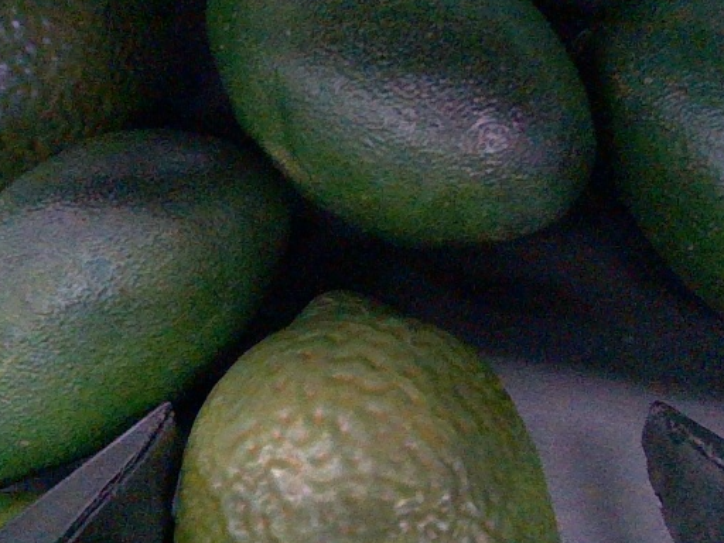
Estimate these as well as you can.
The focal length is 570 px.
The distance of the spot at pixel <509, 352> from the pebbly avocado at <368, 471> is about 71 mm.
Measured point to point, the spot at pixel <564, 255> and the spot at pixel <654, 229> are 28 mm apart.
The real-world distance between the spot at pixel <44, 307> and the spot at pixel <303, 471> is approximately 54 mm.
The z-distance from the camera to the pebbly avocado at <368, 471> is 72 mm.
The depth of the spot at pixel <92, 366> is 96 mm.
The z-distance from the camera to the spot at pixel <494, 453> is 79 mm.
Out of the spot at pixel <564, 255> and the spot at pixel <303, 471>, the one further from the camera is the spot at pixel <564, 255>.
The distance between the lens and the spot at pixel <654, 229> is 111 mm.
